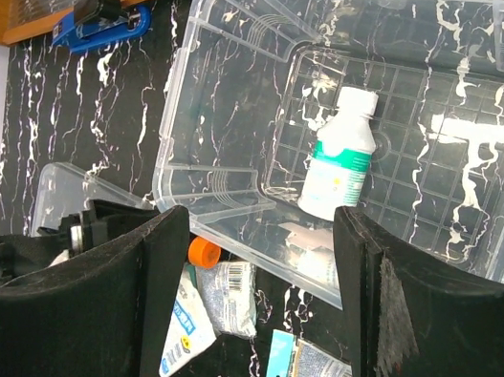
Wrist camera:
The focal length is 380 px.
<question>Would a coin placed midway between the white gauze packet @ (226, 285) and the white bottle @ (344, 147) be on the right of the white bottle @ (344, 147) in the photo? Return JSON.</question>
<answer>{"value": "no"}</answer>
<question>Starting from the middle of the photo, should the arm slide right or left to avoid the white bottle @ (344, 147)? Return JSON.</question>
<answer>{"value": "left"}</answer>
<question>In top-left-origin pixel coordinates, would checking whether the y of the white bottle @ (344, 147) exceeds the y of the white gauze packet @ (226, 285) return true? Return JSON.</question>
<answer>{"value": "no"}</answer>
